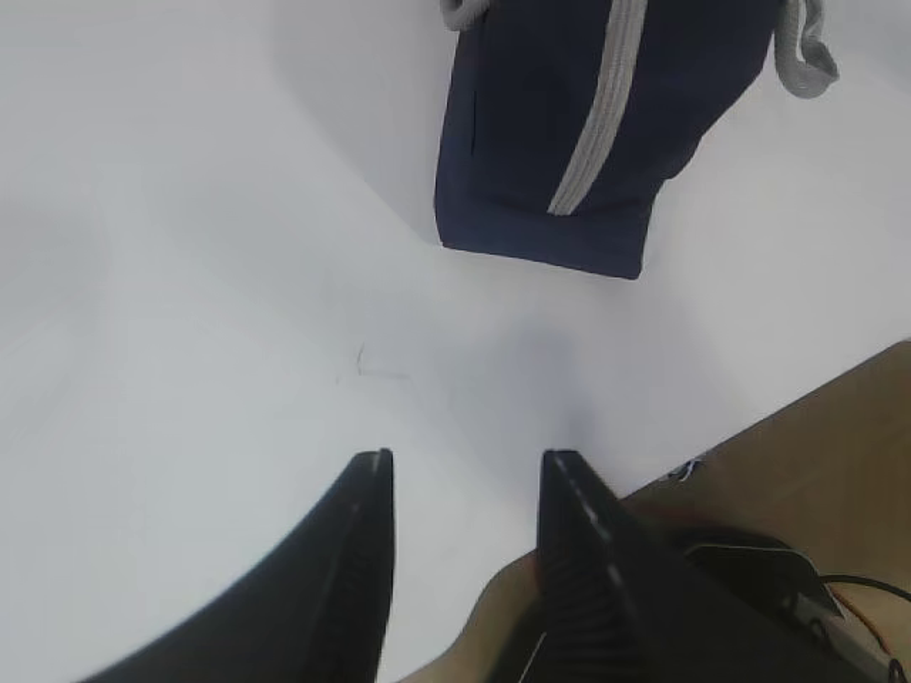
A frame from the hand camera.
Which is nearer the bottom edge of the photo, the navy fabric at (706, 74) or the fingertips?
the fingertips

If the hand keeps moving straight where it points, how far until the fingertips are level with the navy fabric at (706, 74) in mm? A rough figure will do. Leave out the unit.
248

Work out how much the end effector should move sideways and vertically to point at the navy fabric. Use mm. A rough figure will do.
right by 113 and up by 61

